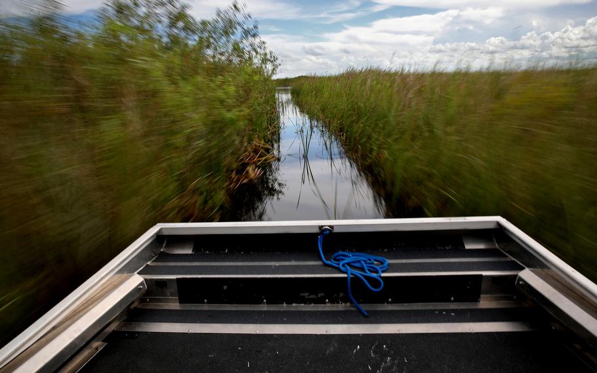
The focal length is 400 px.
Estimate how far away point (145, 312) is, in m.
1.823
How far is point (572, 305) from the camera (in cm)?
147.7
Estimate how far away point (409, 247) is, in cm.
208.1
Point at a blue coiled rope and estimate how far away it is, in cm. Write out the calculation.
Location: (355, 267)
Edges: (318, 239), (383, 287)
Span in the image = √((383 − 318)² + (287 − 239)²) = 81 px
Actual span ≈ 38.0 cm
Distance from the camera = focal length × actual span / span in the image = 400 × 38.0 / 81 = 187.7 cm
